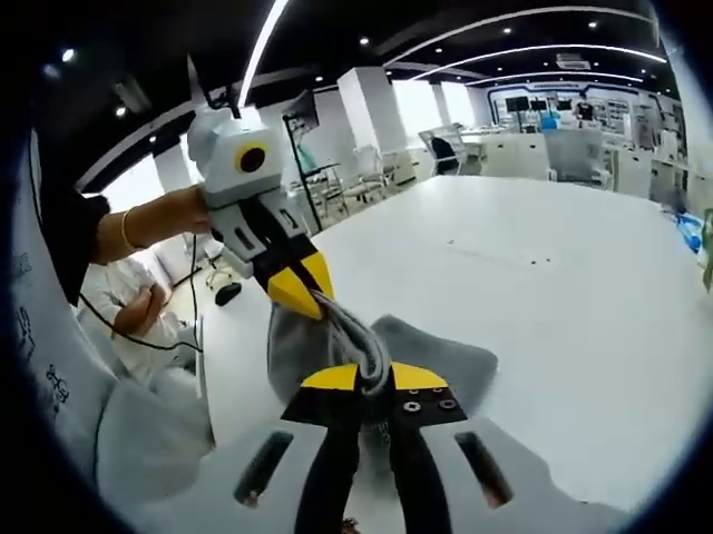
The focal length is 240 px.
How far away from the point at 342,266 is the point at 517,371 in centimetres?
44.1

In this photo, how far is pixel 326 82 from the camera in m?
4.097

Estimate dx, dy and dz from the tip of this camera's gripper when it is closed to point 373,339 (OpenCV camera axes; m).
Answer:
(-0.008, -0.010, 0.001)

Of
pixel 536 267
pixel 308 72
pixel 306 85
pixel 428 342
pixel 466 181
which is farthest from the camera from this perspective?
pixel 306 85

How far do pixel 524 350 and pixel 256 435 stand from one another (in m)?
0.295

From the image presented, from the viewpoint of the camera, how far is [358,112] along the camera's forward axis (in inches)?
157.67

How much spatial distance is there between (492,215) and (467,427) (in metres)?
0.632

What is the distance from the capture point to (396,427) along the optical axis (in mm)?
61

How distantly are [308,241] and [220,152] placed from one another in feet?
0.352

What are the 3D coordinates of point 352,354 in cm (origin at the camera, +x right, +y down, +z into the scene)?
(-0.9, 5.2, 12.4)

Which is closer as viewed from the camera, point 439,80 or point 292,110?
point 292,110

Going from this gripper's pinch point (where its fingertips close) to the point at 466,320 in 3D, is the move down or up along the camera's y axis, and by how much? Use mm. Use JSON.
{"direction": "down", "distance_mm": 32}

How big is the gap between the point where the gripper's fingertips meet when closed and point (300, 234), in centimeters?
13.0

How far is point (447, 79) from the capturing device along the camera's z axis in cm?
523.5

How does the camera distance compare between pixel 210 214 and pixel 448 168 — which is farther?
pixel 448 168

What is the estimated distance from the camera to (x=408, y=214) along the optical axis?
2.468ft

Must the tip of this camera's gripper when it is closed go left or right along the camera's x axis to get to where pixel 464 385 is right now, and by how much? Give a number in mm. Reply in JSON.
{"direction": "right", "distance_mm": 96}

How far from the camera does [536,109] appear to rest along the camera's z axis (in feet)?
11.964

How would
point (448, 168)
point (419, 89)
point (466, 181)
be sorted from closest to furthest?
point (466, 181), point (448, 168), point (419, 89)

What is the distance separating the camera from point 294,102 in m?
1.662

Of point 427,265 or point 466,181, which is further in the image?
point 466,181

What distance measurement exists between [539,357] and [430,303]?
0.195 meters

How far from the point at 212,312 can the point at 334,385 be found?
0.664 metres

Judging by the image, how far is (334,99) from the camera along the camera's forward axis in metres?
4.464

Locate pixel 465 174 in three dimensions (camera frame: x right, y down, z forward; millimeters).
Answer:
(992, -886, 2180)

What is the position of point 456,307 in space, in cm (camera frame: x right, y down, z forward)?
(13.4, 7.3, 33.9)

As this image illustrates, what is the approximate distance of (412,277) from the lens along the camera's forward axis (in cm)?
44.4
